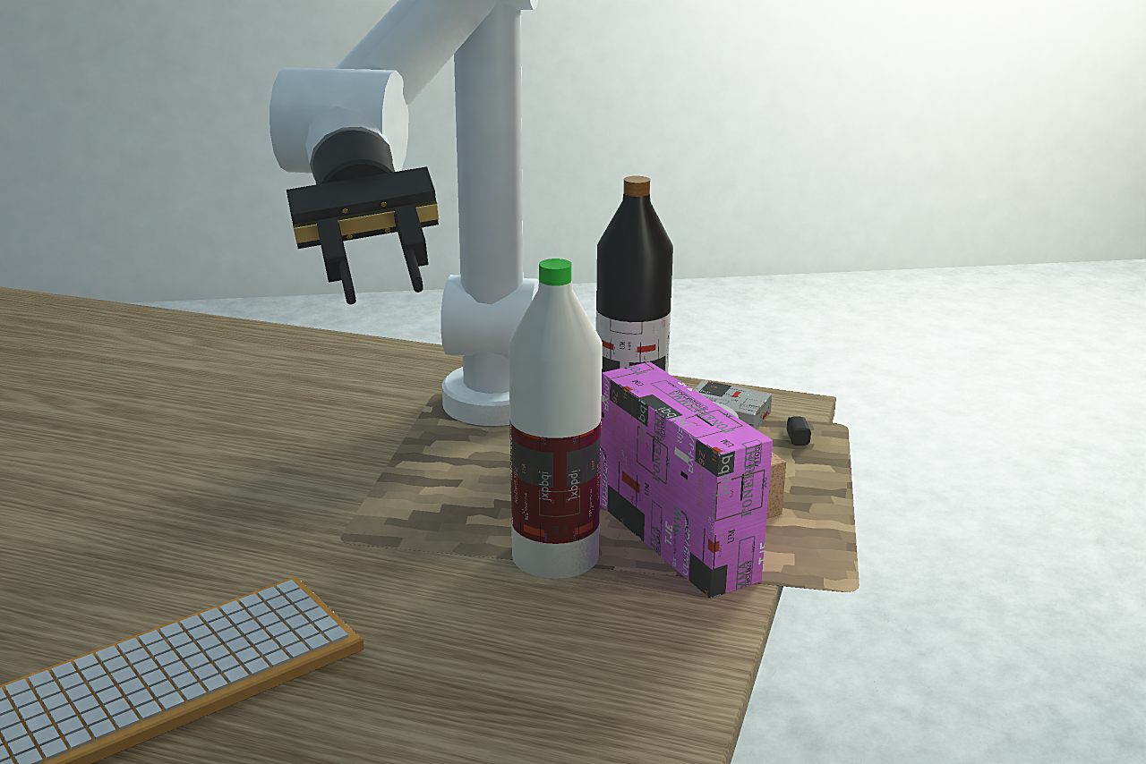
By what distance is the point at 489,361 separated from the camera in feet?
5.005

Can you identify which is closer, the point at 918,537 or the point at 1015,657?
the point at 1015,657

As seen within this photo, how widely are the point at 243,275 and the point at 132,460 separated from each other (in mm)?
2499

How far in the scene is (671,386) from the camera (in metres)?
1.271

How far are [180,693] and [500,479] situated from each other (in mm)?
470

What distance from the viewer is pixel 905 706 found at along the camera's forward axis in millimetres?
2116

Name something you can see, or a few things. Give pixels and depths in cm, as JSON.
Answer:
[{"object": "box", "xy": [685, 477], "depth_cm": 119.5}]

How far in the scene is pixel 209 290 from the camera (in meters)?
3.868

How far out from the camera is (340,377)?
1.669 metres

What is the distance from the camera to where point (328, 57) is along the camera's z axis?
3.635m

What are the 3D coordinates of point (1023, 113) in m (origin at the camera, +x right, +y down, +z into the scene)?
(1.443, -0.861, 4.007)

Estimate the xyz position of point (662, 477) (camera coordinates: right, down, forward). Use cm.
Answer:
(8.9, 9.4, 123.2)

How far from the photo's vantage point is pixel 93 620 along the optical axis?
1.164 meters

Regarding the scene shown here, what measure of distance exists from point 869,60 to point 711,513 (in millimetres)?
3024

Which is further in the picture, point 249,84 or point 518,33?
point 249,84

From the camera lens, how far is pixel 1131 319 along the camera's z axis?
376.3cm

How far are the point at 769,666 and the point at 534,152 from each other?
2075 mm

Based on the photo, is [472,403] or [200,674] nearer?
[200,674]
